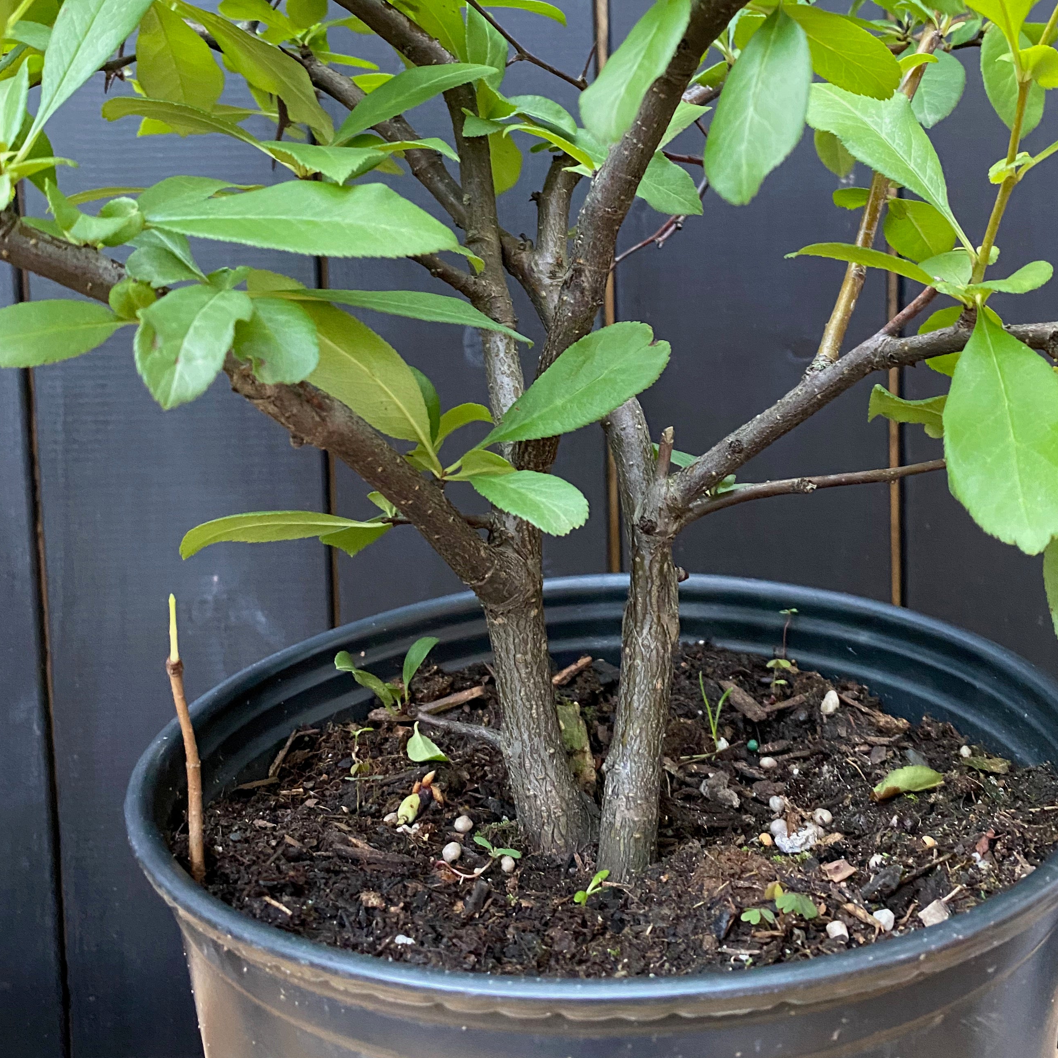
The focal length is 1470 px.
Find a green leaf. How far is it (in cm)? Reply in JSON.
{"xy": [314, 222], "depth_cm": 31.4}
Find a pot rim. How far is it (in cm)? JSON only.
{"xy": [693, 985], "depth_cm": 33.0}
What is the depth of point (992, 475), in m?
0.33
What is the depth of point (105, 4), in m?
0.34
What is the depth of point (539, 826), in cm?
45.3
